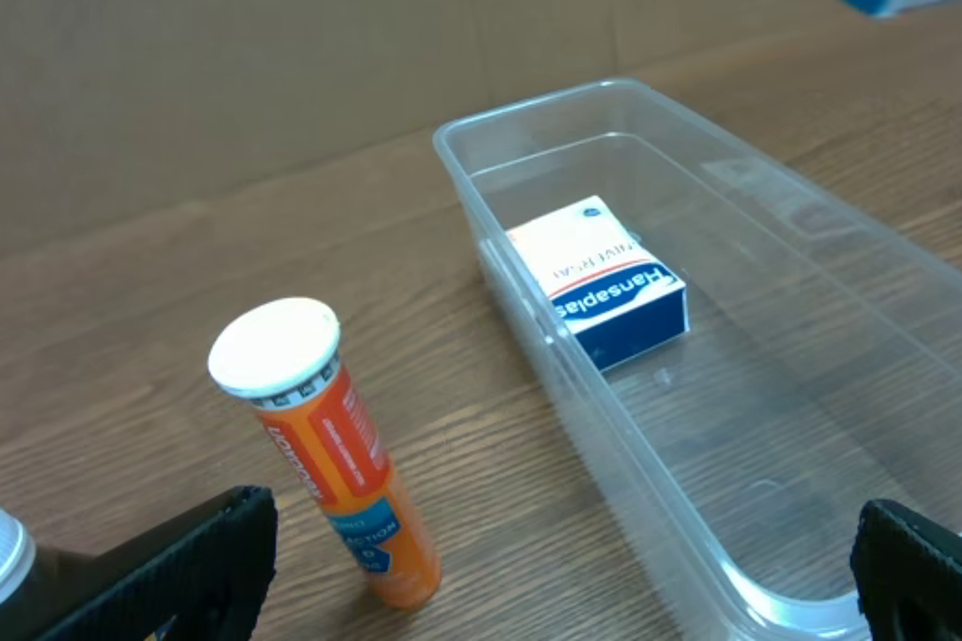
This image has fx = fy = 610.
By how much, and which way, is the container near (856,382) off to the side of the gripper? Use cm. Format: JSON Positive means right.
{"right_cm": 13.4}

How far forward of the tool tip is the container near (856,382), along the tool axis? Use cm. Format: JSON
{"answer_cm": 16.2}

